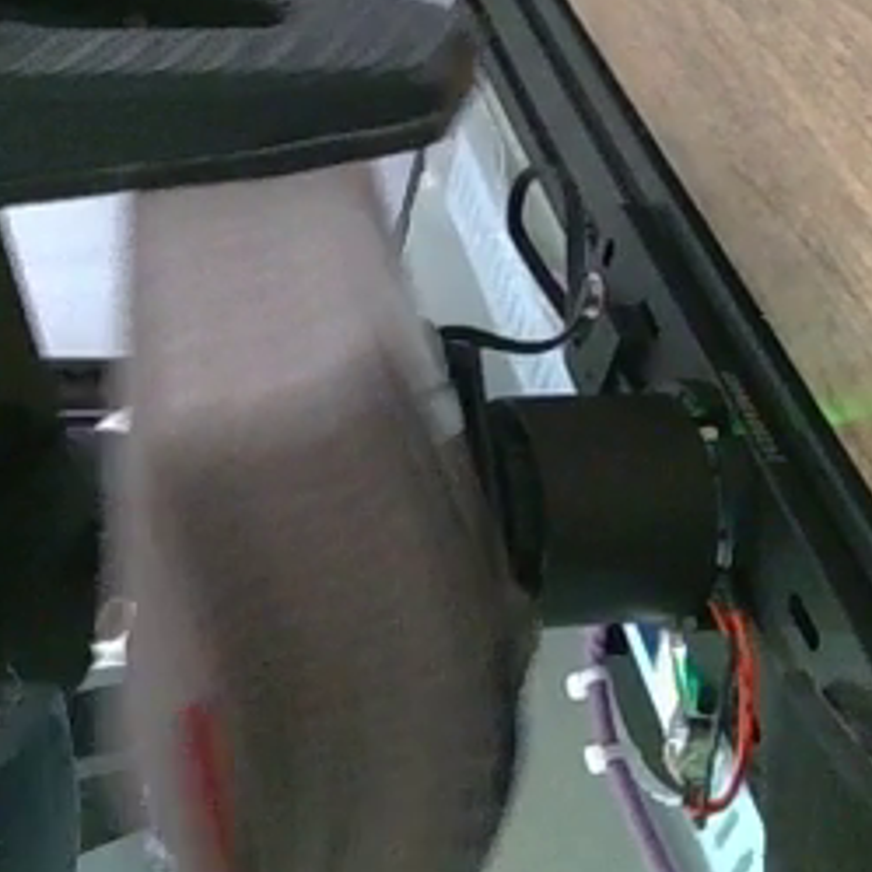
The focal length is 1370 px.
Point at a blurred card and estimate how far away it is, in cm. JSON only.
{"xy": [316, 621], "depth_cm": 7.9}
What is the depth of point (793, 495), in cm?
34.1
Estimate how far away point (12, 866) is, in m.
0.08
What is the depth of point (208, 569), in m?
0.08
